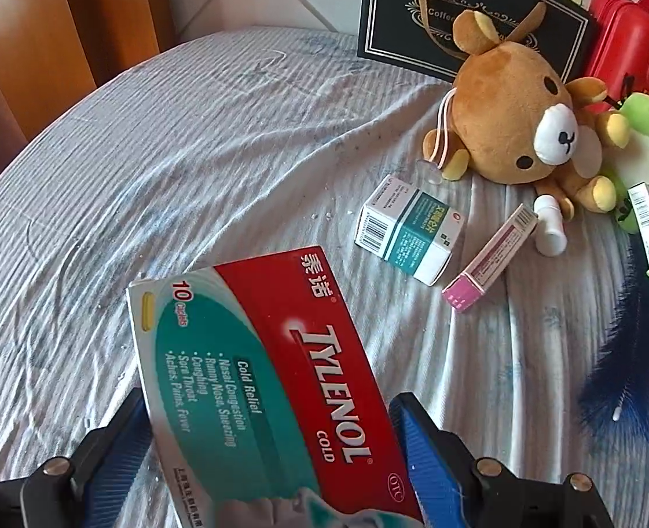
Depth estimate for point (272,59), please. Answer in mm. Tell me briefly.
Somewhere near 393 mm.
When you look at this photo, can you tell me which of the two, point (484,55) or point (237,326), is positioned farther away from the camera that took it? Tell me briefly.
Point (484,55) is deeper.
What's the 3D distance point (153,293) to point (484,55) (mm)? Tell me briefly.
Around 277 mm.
